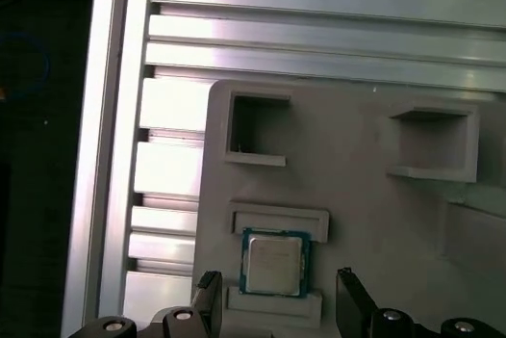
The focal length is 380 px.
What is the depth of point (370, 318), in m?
0.108
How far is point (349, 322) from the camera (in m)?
0.121
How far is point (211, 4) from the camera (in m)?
0.237
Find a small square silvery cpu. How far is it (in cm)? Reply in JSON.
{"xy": [275, 255], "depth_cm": 21.0}
